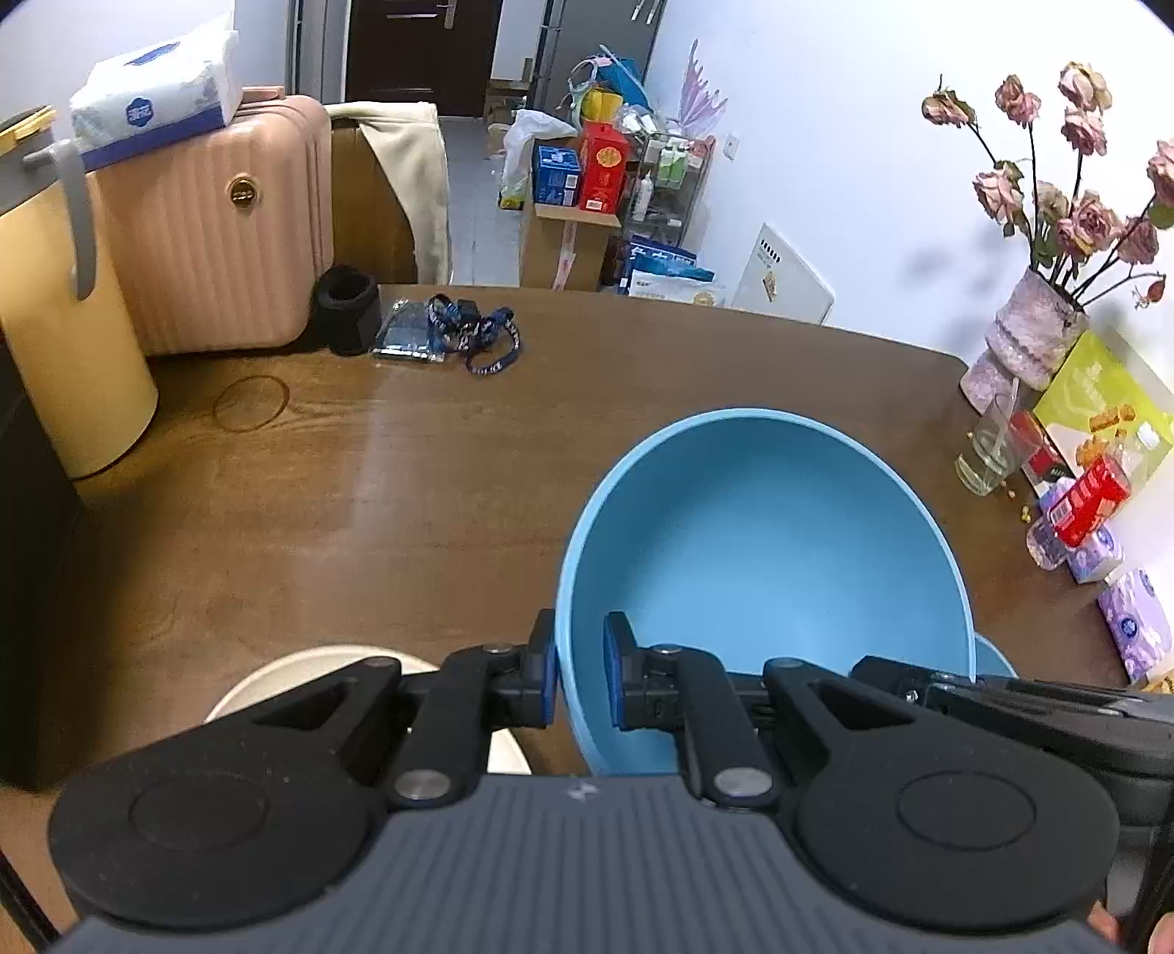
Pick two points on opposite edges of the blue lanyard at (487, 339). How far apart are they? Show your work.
Actual size ≈ 9.5 cm
Edges: (429, 328), (521, 347)
Size in pixels = √((521 - 429)² + (347 - 328)²) = 94 px
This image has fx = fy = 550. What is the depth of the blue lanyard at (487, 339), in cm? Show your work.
Distance = focal length × actual size / size in pixels = 550 × 9.5 / 94 = 55.6 cm
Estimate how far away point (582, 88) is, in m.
2.08
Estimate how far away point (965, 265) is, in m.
0.78
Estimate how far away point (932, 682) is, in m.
0.14
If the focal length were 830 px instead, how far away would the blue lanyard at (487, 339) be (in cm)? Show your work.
Distance = focal length × actual size / size in pixels = 830 × 9.5 / 94 = 83.9 cm
